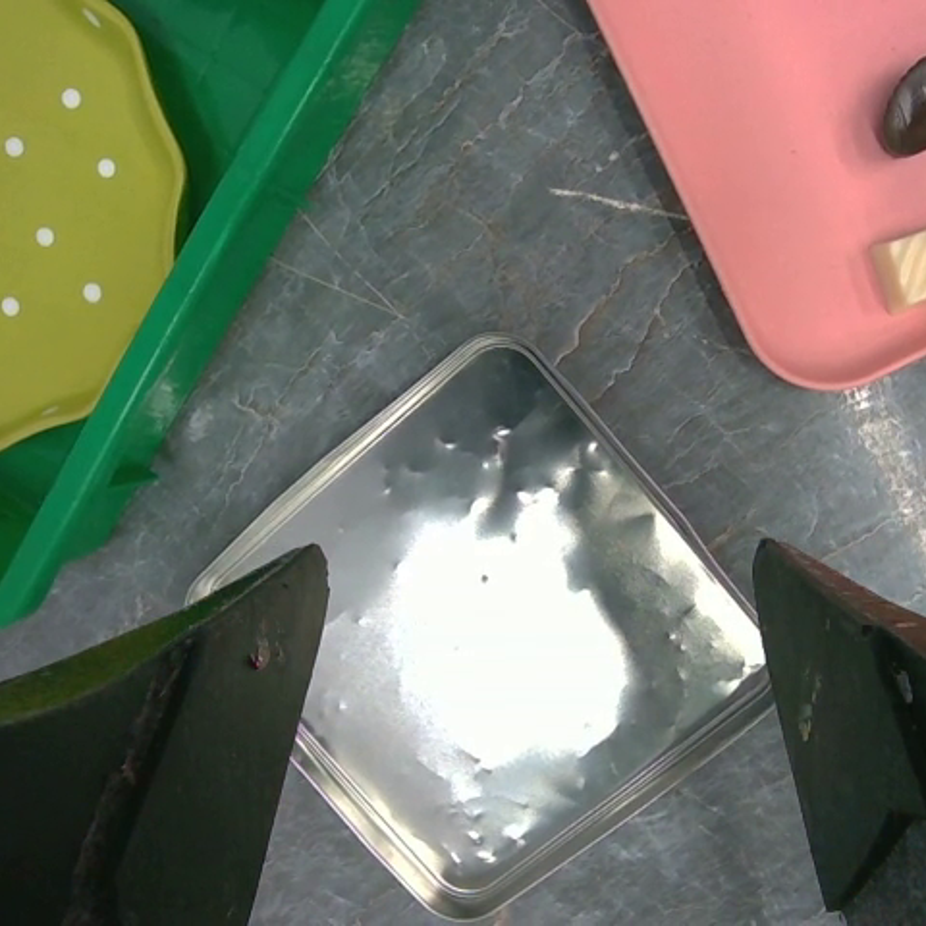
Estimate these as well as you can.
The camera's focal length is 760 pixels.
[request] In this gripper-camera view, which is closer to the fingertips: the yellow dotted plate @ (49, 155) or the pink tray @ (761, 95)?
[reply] The pink tray
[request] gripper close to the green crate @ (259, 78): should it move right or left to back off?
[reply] Right
